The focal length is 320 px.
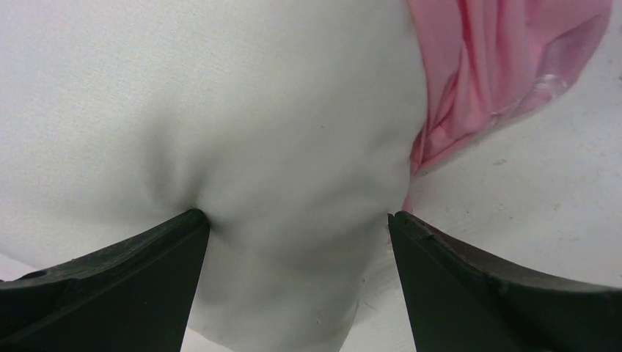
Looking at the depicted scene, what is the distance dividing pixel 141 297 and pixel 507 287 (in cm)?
9.4

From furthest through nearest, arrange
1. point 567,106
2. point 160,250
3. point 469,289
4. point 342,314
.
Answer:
point 567,106
point 342,314
point 160,250
point 469,289

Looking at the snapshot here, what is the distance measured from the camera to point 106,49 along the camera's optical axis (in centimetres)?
11.1

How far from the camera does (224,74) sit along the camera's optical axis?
0.113 meters

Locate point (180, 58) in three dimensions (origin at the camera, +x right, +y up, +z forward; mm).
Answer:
(-45, 43, 111)

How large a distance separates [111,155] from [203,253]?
0.181ft

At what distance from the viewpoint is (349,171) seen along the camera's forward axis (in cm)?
13.5

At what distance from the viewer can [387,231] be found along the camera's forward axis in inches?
6.50

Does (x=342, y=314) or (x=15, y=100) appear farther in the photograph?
(x=342, y=314)

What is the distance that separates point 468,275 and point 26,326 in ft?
0.300

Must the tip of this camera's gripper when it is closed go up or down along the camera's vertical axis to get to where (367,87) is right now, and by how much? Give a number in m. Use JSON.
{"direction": "up", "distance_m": 0.054}

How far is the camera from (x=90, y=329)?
0.233 feet

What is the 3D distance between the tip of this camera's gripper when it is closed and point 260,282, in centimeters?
3.8

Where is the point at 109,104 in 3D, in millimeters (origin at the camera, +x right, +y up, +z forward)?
(-73, 28, 116)

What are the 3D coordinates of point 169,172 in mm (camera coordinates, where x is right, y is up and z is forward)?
(-55, 3, 125)

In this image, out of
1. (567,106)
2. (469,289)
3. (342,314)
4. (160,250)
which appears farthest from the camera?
(567,106)

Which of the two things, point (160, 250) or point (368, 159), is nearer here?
point (160, 250)

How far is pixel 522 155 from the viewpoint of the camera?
25.0 centimetres

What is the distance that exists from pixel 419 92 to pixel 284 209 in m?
0.078

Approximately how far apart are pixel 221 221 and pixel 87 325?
0.229 ft

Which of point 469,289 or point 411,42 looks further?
point 411,42

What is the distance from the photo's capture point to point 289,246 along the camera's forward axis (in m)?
0.145

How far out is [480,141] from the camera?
0.837ft

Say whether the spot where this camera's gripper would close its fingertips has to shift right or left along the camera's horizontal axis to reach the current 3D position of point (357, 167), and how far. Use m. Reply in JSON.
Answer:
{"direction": "right", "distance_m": 0.026}

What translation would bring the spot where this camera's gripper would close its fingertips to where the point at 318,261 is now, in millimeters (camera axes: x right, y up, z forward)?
(10, -23, 5)

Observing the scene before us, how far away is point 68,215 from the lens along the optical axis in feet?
0.434

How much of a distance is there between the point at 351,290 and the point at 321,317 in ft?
0.072
